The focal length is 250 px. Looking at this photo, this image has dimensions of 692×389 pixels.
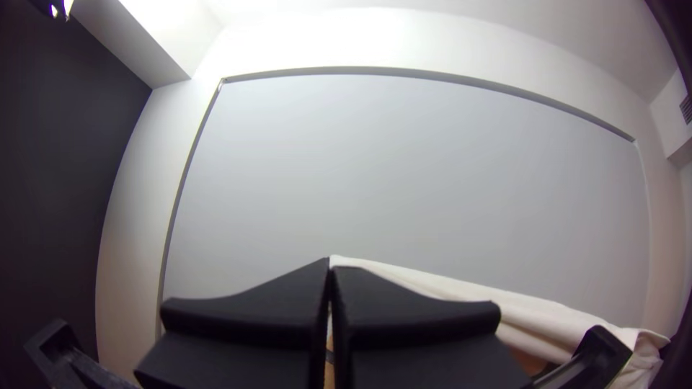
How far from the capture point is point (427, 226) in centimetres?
59.2

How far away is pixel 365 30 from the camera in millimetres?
855

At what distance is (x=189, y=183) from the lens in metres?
0.845

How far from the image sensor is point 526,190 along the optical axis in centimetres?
53.6

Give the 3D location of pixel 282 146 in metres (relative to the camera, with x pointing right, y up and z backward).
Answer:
(-0.147, 0.167, -0.771)

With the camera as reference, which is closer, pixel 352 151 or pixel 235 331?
pixel 235 331

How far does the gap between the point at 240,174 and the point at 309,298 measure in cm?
79.0

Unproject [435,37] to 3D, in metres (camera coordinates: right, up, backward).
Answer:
(0.425, 0.640, -0.767)

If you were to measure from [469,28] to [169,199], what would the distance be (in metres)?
1.453

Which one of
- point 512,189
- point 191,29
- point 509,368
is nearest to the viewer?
point 509,368

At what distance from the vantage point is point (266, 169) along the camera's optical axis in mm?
761

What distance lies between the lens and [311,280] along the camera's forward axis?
0.070m

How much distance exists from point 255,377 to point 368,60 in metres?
0.947

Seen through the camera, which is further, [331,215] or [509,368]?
[331,215]

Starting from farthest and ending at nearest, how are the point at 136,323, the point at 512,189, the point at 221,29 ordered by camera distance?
the point at 221,29, the point at 136,323, the point at 512,189

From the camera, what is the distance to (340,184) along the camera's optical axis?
0.684 meters

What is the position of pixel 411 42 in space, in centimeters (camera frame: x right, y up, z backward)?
(31.8, 60.2, -78.2)

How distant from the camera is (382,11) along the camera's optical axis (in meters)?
0.878

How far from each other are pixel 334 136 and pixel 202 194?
1.652ft

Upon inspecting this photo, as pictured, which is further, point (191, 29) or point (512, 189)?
point (191, 29)

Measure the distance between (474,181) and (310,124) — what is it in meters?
0.522

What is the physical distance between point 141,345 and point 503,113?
166.4cm

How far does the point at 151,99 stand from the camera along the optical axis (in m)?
1.153
